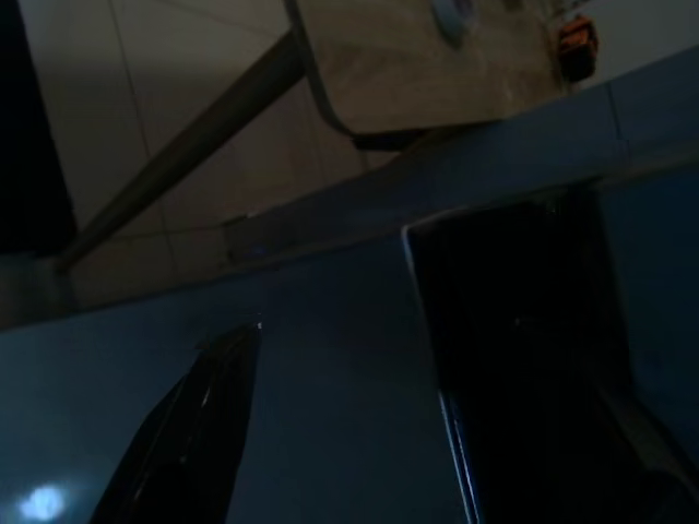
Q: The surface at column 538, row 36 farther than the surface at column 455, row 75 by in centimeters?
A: 33 cm.
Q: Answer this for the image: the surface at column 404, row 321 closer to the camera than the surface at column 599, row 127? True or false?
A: True.
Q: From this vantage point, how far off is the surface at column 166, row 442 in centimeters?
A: 7 cm.
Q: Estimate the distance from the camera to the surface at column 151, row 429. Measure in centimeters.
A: 7 cm.
